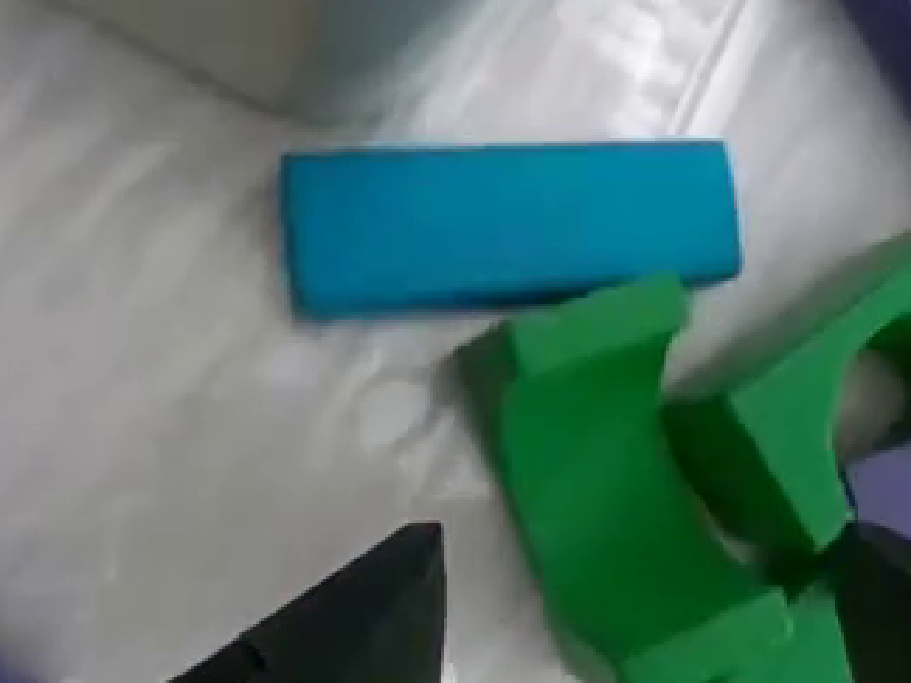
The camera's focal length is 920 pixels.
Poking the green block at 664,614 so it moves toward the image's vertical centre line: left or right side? right
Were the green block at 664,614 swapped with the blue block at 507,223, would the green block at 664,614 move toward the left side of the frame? yes
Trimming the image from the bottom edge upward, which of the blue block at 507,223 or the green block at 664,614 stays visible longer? the blue block
